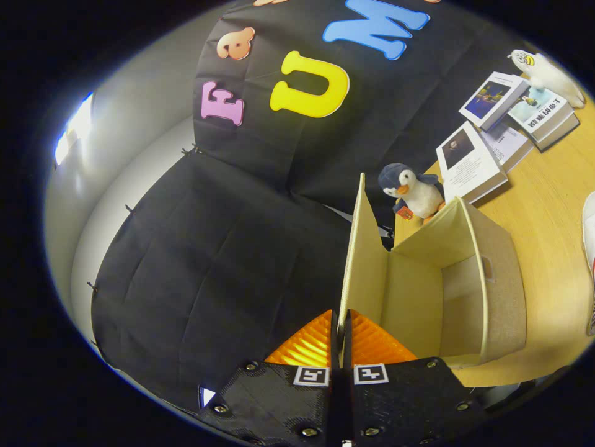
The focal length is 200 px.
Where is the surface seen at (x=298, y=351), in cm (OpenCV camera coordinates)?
(-0.4, 7.6, 8.7)

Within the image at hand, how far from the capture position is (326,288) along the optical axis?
914mm

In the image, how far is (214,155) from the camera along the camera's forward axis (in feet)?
3.686

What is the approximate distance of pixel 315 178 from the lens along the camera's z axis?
1044mm

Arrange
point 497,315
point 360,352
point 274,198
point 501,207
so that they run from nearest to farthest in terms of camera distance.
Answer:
point 360,352 → point 497,315 → point 501,207 → point 274,198

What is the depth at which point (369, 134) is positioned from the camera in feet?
2.359

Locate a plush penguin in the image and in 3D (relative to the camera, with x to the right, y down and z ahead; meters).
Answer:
[412, 189], at (0.303, -0.109, 0.477)

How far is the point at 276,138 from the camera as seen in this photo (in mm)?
903

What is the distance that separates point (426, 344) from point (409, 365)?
332 millimetres

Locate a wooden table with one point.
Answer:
[551, 205]

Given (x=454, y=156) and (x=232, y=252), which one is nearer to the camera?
(x=454, y=156)

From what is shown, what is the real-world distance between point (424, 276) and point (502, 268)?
20.4 centimetres

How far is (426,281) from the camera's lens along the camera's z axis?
0.339m

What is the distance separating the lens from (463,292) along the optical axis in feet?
0.904

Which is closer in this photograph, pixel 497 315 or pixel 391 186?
pixel 497 315

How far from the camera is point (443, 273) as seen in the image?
1.166 ft

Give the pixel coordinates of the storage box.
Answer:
[496,285]

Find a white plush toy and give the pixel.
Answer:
[545, 74]

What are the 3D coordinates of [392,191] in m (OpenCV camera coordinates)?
(0.252, -0.103, 0.502)

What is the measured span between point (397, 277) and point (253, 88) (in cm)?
96.0

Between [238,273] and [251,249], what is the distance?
141mm
